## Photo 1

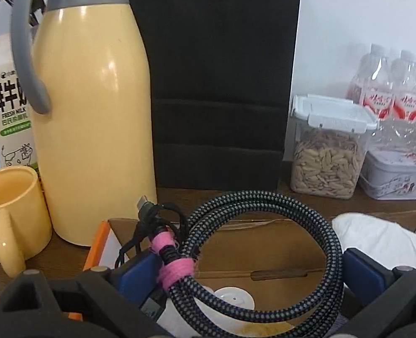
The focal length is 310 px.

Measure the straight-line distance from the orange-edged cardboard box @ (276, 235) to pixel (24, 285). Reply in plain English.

Approximately 22.8 cm.

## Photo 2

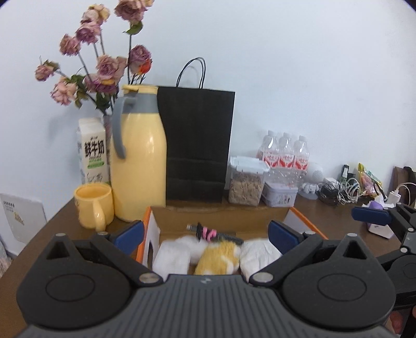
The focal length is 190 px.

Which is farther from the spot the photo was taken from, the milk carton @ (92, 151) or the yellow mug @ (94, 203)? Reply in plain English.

The milk carton, it's more distant.

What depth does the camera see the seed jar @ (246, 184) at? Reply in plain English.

The camera is 55.6 cm from the seed jar @ (246, 184).

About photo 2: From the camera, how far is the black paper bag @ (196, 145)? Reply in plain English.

The black paper bag @ (196, 145) sits about 53.7 cm away.

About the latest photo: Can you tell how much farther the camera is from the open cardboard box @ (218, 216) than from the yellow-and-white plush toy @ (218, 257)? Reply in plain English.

Roughly 13.6 cm.

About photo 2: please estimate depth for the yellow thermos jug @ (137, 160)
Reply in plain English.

Approximately 39.0 cm.

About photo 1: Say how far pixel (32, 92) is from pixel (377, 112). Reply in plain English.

approx 47.6 cm

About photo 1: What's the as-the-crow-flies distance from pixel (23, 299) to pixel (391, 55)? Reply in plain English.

Close to 56.1 cm.

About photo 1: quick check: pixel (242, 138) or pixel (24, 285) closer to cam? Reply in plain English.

Pixel (24, 285) is in front.

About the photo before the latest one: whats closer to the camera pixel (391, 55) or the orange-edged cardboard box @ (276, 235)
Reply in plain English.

The closer one is the orange-edged cardboard box @ (276, 235).

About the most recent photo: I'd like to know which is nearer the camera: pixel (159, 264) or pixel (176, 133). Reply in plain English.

Pixel (159, 264) is closer.

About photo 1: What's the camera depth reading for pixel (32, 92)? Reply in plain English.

23.2 cm from the camera.

